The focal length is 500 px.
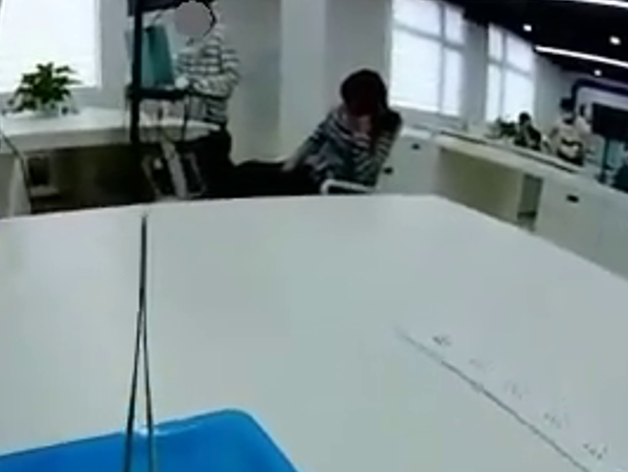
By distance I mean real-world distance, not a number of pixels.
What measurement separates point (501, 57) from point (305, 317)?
22.707 ft

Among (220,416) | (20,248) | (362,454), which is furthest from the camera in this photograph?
(20,248)

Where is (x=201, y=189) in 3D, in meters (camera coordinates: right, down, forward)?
(-0.546, -0.232, 2.434)

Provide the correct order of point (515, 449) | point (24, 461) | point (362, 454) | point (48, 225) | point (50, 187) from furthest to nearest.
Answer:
point (50, 187) > point (48, 225) > point (515, 449) > point (362, 454) > point (24, 461)

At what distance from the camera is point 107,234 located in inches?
22.57

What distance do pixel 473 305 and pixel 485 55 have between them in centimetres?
651.3

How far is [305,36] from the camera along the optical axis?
169.23 inches

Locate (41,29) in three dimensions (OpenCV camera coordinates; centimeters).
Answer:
(-216.5, -190.9, 362.6)

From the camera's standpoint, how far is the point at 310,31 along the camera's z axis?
167.37 inches

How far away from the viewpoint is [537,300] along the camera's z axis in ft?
1.884

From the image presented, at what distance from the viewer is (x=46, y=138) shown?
6.325ft

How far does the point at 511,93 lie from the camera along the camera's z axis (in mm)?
6392

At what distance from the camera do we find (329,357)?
1.206 ft

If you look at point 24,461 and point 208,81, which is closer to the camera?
point 24,461

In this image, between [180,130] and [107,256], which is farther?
[180,130]

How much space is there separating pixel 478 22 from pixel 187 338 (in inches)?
265.99

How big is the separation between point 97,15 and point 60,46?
450 millimetres

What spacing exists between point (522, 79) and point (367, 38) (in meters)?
3.279

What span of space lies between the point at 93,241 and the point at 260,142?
4412 millimetres

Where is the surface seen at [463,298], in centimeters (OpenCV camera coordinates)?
(16.8, 6.1, 53.3)

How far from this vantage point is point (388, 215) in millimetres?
862

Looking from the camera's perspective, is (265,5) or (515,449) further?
(265,5)

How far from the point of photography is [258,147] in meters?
4.846
